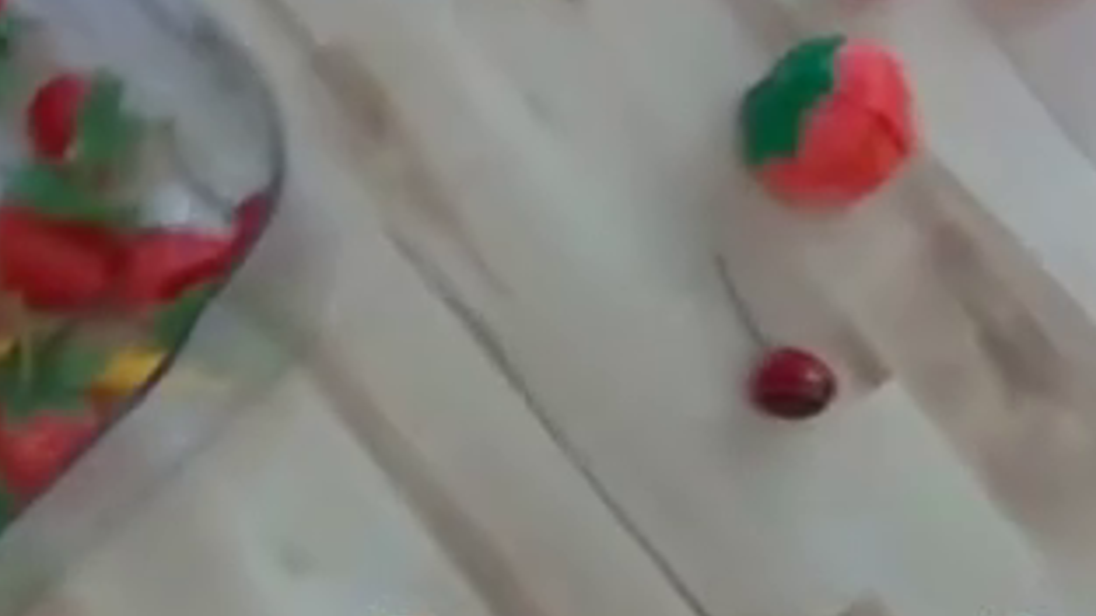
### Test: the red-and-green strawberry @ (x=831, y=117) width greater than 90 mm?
No.

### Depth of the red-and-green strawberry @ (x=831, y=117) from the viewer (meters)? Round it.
The red-and-green strawberry @ (x=831, y=117) appears at a camera distance of 0.29 m.

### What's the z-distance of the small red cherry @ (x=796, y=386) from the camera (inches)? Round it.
The depth of the small red cherry @ (x=796, y=386) is 12 in.

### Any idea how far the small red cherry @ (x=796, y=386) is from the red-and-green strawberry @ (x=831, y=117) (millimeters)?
The distance of the small red cherry @ (x=796, y=386) from the red-and-green strawberry @ (x=831, y=117) is about 71 mm.

